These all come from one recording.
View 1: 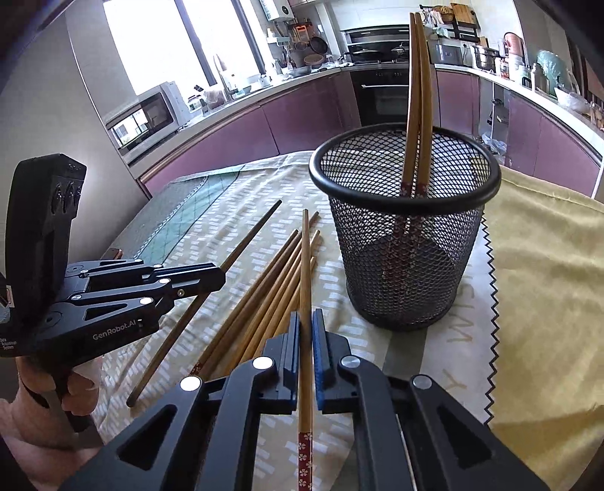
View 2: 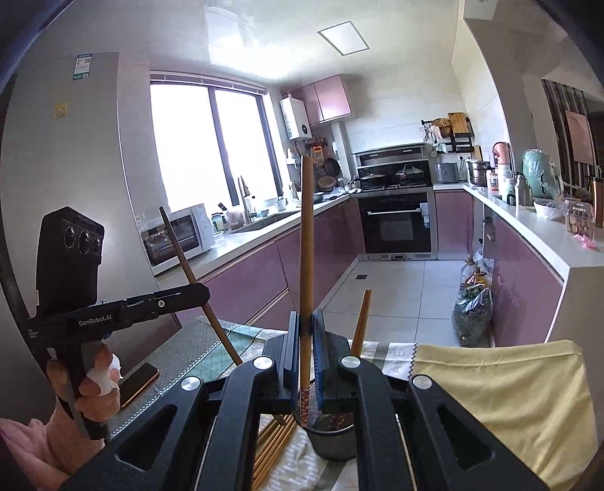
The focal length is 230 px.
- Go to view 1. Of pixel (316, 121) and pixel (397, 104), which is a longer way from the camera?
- Pixel (397, 104)
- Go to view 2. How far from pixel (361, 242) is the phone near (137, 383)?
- Roughly 245 cm
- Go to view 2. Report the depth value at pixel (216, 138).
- Roughly 174 cm
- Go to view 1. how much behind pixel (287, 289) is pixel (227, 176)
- Roughly 20 cm
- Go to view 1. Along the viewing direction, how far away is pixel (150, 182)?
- Roughly 60 cm
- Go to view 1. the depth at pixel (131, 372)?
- Roughly 16 cm
